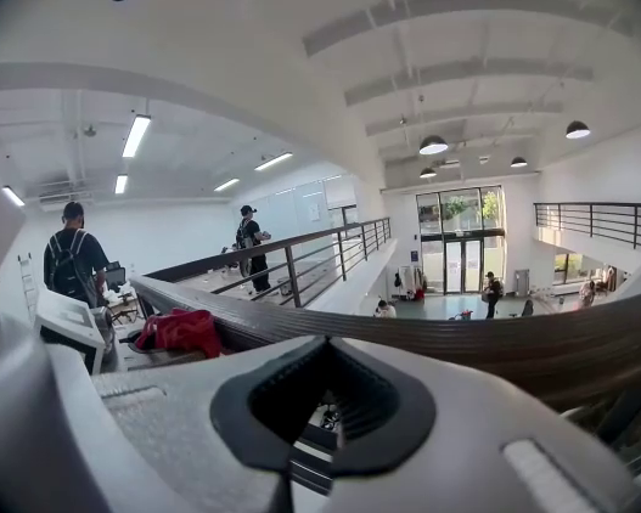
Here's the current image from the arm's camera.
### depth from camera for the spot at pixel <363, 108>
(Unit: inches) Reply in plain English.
The spot at pixel <363, 108> sits 131.4 inches from the camera.

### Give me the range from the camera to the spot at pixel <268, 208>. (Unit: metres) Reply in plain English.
In camera coordinates, the spot at pixel <268, 208> has a depth of 5.756 metres.

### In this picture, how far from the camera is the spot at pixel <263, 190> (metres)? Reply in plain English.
Seen from the camera, the spot at pixel <263, 190> lies at a depth of 5.843 metres.

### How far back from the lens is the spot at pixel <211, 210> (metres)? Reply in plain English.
The camera is separated from the spot at pixel <211, 210> by 6.046 metres.

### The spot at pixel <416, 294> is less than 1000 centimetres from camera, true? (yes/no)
yes

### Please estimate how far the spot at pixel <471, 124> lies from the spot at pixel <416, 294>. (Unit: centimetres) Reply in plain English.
The distance of the spot at pixel <471, 124> from the spot at pixel <416, 294> is about 621.0 centimetres.

